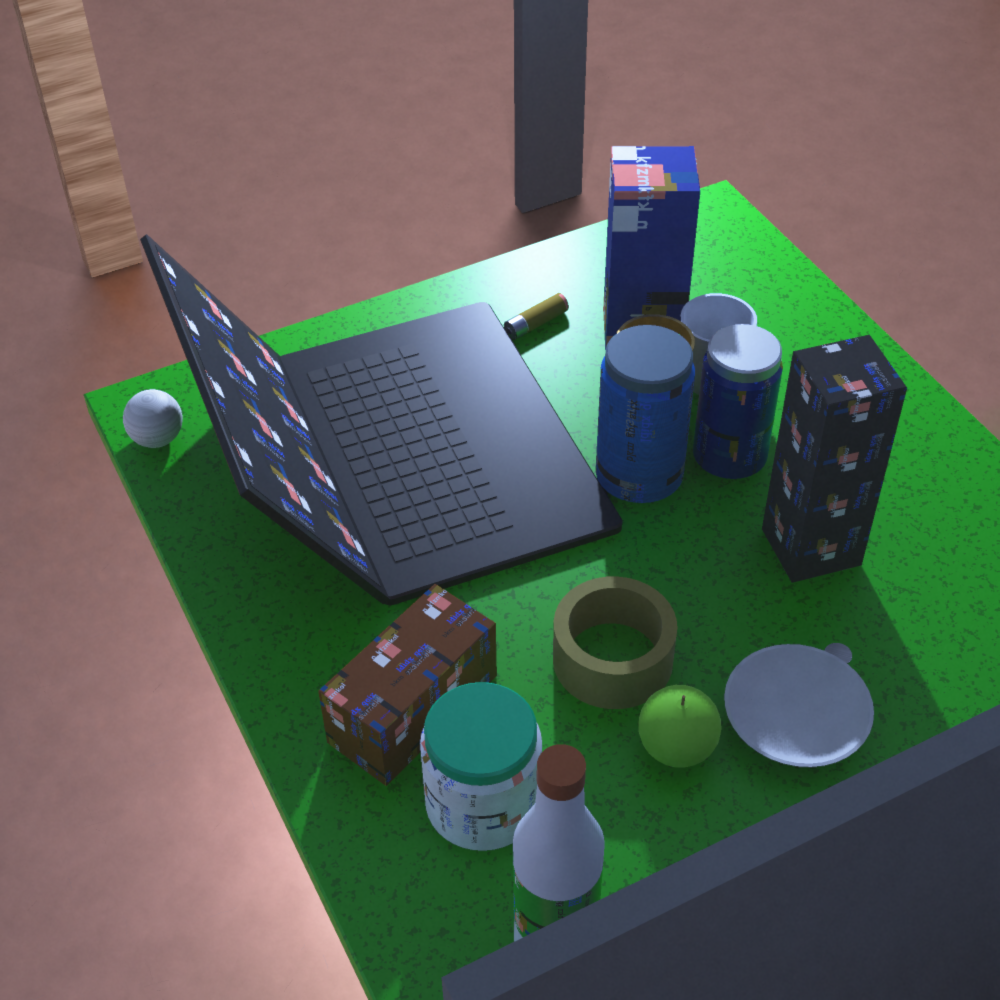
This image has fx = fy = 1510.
### what depth is the ball near x=152, y=418 at
1.39 m

### Find the real distance, not the image one, between the surface at x=527, y=671 and the battery near x=536, y=316.
0.43 m

### Estimate the camera's range to the battery near x=536, y=316.
1.53 m

### Estimate how far the ball near x=152, y=418 lies from the surface at x=403, y=433 in the physical scene.
0.23 m

### The box near x=649, y=233 and the surface at x=302, y=260: which of them is farther from the lens?
the surface at x=302, y=260

### Nearer to camera: the surface at x=527, y=671, or the surface at x=604, y=318?
the surface at x=527, y=671

